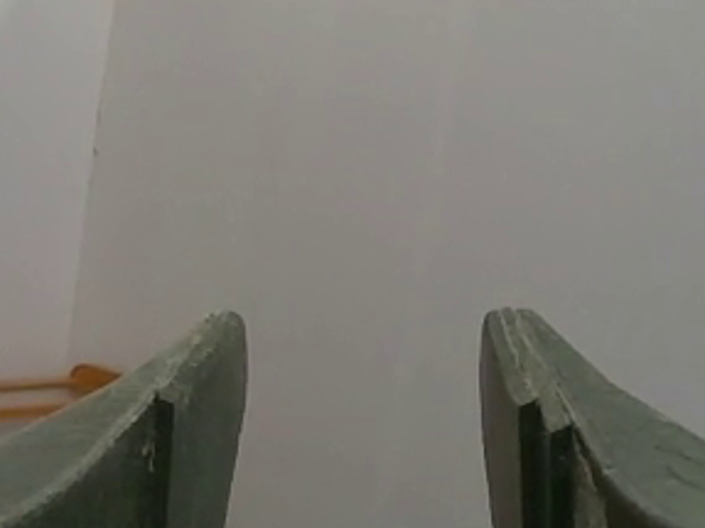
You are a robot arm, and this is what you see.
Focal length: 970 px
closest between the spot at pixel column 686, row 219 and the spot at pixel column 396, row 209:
the spot at pixel column 686, row 219
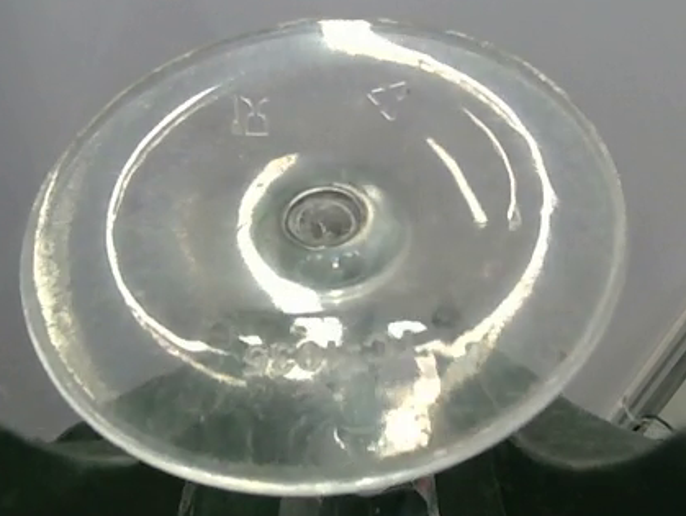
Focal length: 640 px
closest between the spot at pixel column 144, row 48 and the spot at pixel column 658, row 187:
the spot at pixel column 144, row 48
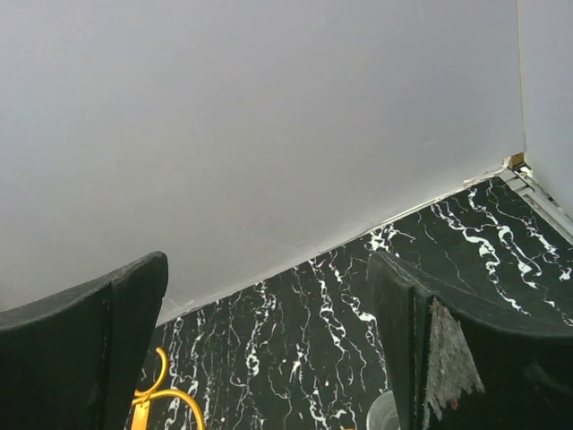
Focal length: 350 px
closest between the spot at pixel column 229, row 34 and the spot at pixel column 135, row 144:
the spot at pixel column 229, row 34
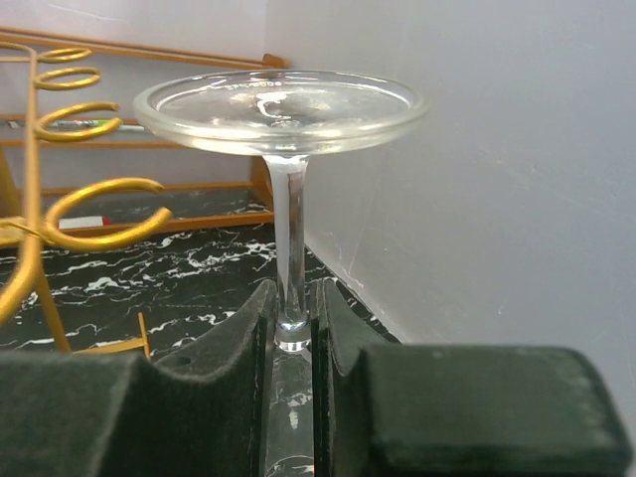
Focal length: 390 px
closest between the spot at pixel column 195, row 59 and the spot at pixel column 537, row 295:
the spot at pixel column 537, row 295
